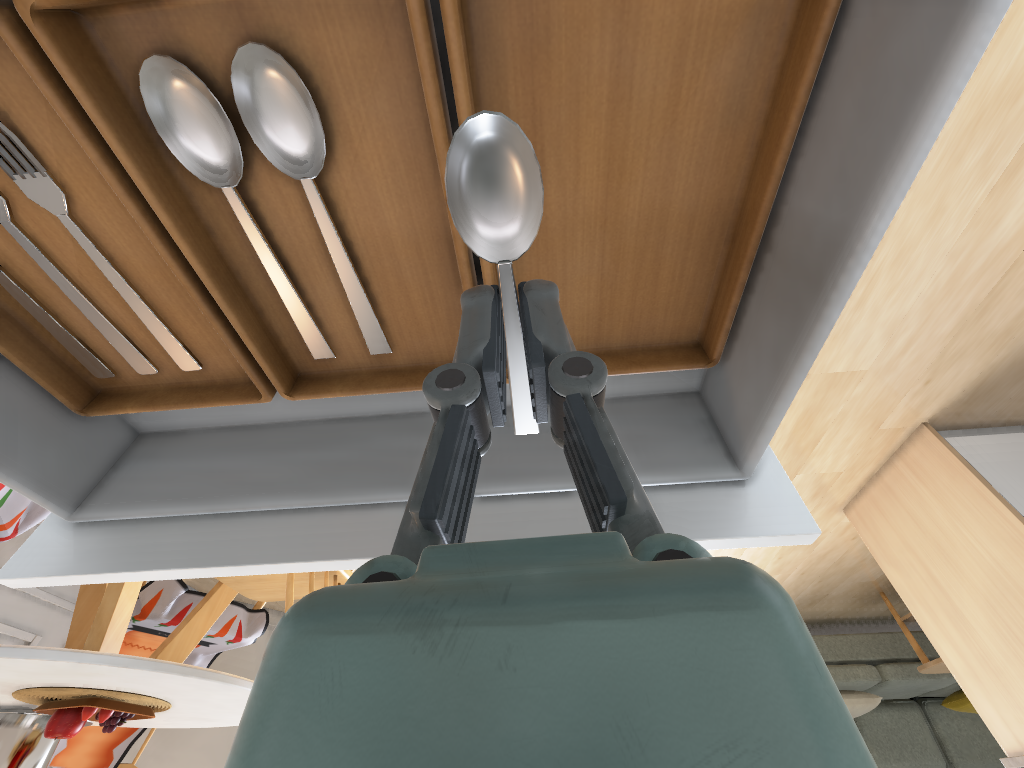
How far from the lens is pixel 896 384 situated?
4.481 feet

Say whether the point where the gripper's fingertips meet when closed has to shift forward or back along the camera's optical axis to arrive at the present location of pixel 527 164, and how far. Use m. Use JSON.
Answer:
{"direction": "back", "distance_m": 0.027}

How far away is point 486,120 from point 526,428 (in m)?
0.12

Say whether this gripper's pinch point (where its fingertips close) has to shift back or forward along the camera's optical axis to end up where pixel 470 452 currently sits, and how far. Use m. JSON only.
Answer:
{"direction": "back", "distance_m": 0.035}

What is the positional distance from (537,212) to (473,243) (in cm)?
2.1

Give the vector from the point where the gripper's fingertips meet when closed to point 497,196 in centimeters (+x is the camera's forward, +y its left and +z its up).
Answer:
(-1.8, 0.5, 3.9)

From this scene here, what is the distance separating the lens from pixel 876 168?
169mm

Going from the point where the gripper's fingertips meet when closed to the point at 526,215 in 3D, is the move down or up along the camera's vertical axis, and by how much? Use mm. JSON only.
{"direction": "up", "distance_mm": 34}

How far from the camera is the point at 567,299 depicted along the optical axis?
0.956 ft

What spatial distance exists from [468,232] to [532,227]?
19 millimetres

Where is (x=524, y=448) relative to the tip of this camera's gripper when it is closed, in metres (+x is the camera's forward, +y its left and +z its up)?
(0.202, -0.010, -0.070)

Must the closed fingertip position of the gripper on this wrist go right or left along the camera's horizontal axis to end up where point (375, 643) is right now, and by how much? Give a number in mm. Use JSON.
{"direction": "left", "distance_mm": 17}

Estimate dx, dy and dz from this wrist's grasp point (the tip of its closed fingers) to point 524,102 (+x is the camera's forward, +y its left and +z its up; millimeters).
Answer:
(75, -6, 130)

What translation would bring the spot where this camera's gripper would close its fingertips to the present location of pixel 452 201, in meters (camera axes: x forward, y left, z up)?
(-0.022, 0.017, 0.035)

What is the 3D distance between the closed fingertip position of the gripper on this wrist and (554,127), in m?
0.15

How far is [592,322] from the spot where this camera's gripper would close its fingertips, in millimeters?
183

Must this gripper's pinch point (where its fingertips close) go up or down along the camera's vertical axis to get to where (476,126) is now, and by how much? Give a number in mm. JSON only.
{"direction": "up", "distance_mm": 49}

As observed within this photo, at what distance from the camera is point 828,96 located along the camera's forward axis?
0.627ft

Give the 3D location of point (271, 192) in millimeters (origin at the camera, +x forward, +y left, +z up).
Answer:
(238, 142, 113)

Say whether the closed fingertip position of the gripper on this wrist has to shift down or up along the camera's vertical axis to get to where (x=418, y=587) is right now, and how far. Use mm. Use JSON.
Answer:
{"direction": "down", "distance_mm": 44}
